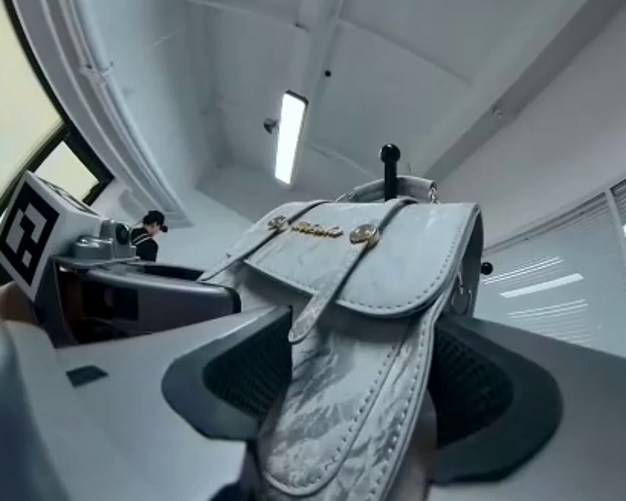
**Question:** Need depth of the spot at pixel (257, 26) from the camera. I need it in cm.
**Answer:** I'd estimate 146.7 centimeters.

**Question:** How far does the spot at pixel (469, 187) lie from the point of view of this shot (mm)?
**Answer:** The spot at pixel (469, 187) sits about 1759 millimeters away.

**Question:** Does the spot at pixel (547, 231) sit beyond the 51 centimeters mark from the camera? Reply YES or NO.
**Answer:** YES

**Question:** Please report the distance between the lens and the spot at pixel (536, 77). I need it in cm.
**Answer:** Depth: 89.4 centimeters.

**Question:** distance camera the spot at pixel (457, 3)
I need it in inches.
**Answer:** Roughly 30.2 inches from the viewpoint.

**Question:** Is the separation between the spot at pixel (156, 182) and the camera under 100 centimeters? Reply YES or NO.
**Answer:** NO

